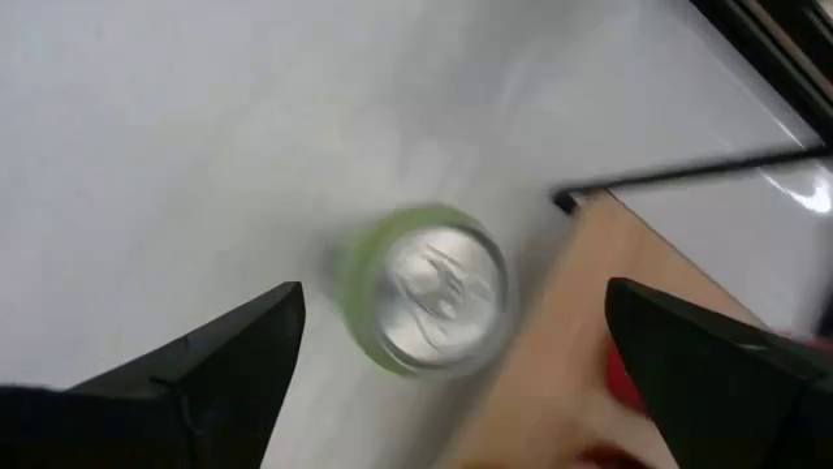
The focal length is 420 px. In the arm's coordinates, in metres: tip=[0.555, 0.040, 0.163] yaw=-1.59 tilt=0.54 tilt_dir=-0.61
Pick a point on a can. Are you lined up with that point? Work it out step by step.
Can: at (423, 278)
Where the gripper would land: (409, 297)
Gap right in the image ≈ 0.005 m
Gap up in the image ≈ 0.007 m
Image right, in the arm's axes = (cos(yaw), sin(yaw)) = (cos(-1.59), sin(-1.59)) = (-0.019, -1.000)
Image up, in the arm's axes = (-sin(yaw), cos(yaw)) = (1.000, -0.019)
Move = gap right × image right + gap up × image up = 0.005 × (-0.019, -1.000) + 0.007 × (1.000, -0.019) = (0.007, -0.005) m
New position = tip + move = (0.555, 0.040) + (0.007, -0.005) = (0.562, 0.035) m
Length of the move = √(0.007² + (-0.005)²) = 0.009 m
Lined up (within 0.02 m)? 0.009 < 0.02, so yes
